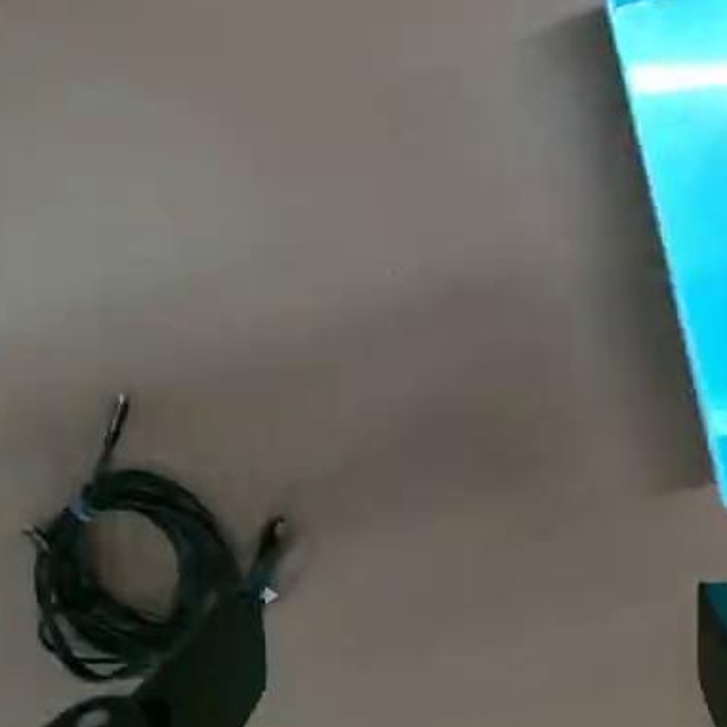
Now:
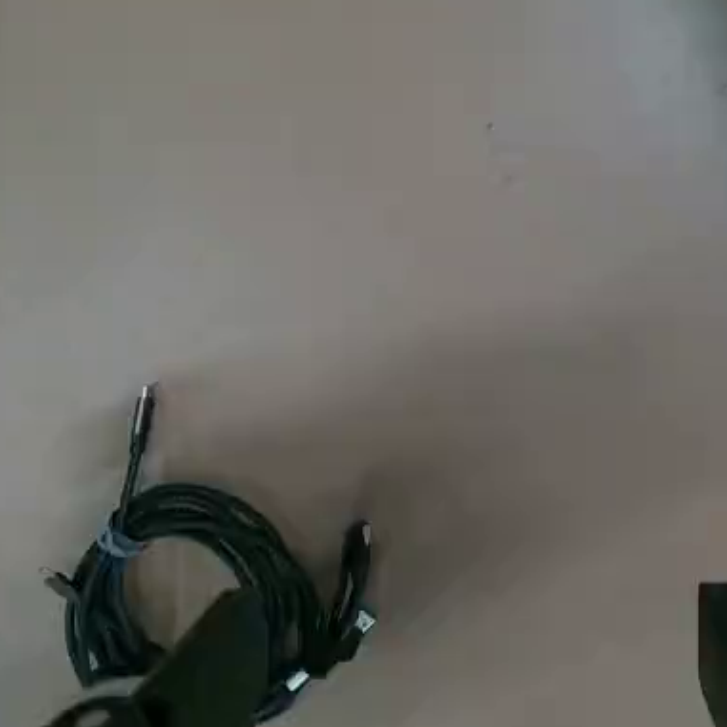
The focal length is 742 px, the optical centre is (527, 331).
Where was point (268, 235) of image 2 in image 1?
[233, 298]
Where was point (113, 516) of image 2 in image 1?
[85, 490]
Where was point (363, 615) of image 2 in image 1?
[268, 590]
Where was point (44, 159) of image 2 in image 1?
[67, 214]
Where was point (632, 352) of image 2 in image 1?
[494, 424]
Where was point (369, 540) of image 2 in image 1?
[281, 535]
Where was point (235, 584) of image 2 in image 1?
[173, 555]
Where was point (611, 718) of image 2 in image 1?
[446, 688]
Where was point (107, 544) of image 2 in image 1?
[78, 512]
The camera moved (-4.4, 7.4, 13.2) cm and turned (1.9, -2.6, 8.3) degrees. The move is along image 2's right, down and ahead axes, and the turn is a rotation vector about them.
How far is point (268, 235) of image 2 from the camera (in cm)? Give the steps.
Match in image 1: (233, 298)
Lens distortion: small
Corrected for the turn = (233, 298) rotated by (-1.9, 2.6, -8.3) degrees = (271, 363)
Parallax in y = 363 − 235 = 128 px
Pixels from centre = 363 − 331 = 32 px
Depth = (focal length × move down − pixels from centre × move ahead) ÷ parallax = (742 × 7.4 − 32 × 13.2) ÷ 128 = (5490.8 − 422.4) ÷ 128 = 5068.4 ÷ 128 = 39.6 cm
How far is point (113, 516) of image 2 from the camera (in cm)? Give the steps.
Match in image 1: (85, 490)
Lens distortion: small
Corrected for the turn = (85, 490) rotated by (-1.9, 2.6, -8.3) degrees = (154, 571)
Parallax in y = 571 − 516 = 55 px
Pixels from centre = 571 − 331 = 240 px
Depth = (focal length × move down − pixels from centre × move ahead) ÷ parallax = (742 × 7.4 − 240 × 13.2) ÷ 55 = (5490.8 − 3168) ÷ 55 = 2322.8 ÷ 55 = 42.2 cm
